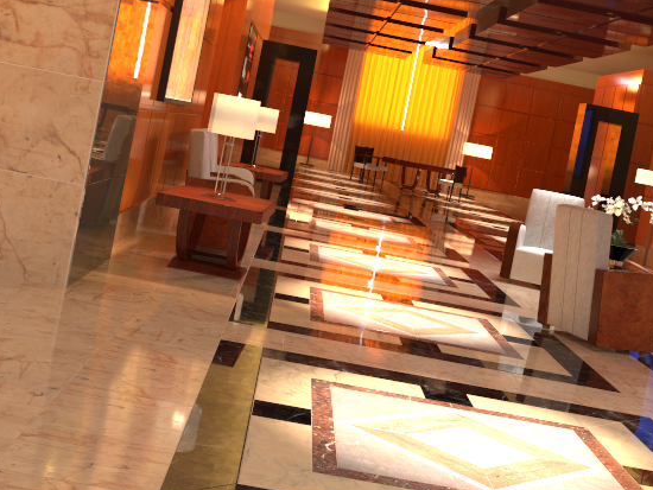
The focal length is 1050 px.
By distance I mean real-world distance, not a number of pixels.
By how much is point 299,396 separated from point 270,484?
3.84 ft

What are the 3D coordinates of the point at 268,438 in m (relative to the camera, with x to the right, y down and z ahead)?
(-0.21, 0.72, 4.00)

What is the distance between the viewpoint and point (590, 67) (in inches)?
1117

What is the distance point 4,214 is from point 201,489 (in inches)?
124

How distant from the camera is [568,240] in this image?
7.61m

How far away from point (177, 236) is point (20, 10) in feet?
6.73

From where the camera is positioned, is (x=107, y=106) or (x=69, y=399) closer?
(x=69, y=399)

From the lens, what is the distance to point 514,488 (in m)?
3.97

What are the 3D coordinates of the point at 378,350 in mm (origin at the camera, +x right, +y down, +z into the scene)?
(292, 591, 5991)

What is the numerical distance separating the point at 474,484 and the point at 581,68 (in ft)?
87.8

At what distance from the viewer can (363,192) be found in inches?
851

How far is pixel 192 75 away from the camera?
10030 mm

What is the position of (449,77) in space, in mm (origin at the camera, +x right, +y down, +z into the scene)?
(3544, -4820, 29971)

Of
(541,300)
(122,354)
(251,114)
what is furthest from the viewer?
(541,300)

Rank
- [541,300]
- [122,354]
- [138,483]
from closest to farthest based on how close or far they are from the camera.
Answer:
[138,483]
[122,354]
[541,300]

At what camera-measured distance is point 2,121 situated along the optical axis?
5.95 metres

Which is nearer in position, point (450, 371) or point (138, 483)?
point (138, 483)

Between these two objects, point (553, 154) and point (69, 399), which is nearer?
point (69, 399)

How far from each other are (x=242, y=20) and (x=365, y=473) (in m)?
10.6

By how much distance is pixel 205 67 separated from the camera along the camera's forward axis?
11.6m

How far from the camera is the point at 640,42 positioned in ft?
49.5

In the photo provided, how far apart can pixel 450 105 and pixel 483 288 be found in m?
21.0

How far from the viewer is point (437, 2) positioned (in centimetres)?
1515
